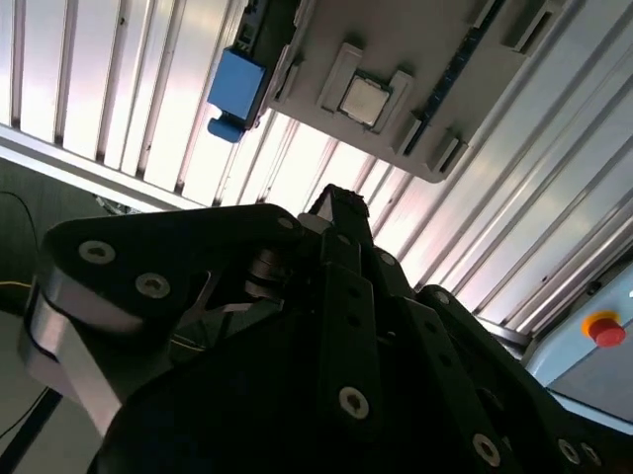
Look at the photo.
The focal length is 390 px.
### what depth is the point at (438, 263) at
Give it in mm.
426 millimetres.

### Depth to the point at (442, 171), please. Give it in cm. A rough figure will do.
34 centimetres.

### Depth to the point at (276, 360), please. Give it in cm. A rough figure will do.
7 centimetres.

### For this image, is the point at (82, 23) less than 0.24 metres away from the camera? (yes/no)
No.

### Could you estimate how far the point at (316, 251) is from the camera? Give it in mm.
117 millimetres.

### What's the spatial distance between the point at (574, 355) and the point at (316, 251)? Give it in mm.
445 millimetres.

